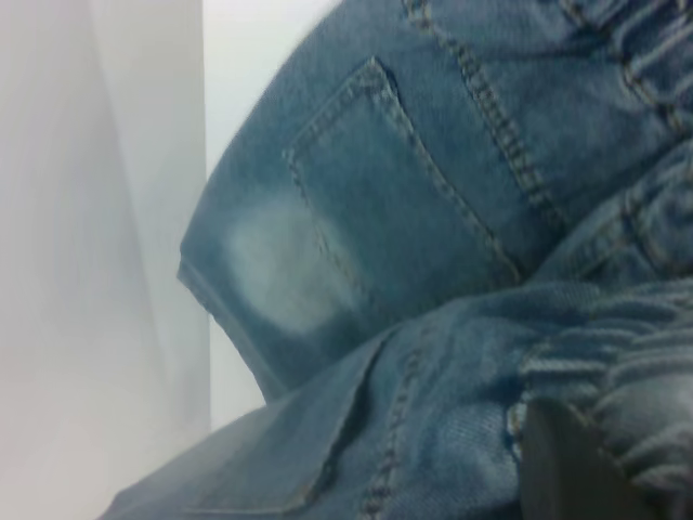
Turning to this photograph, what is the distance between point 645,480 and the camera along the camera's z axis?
112mm

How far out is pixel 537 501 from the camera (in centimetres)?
9.0

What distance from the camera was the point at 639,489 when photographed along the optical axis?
0.374 ft

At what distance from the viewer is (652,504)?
0.111 meters

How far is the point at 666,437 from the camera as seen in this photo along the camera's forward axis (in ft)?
0.351

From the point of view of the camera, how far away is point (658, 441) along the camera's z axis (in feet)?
0.355

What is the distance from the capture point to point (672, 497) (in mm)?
104
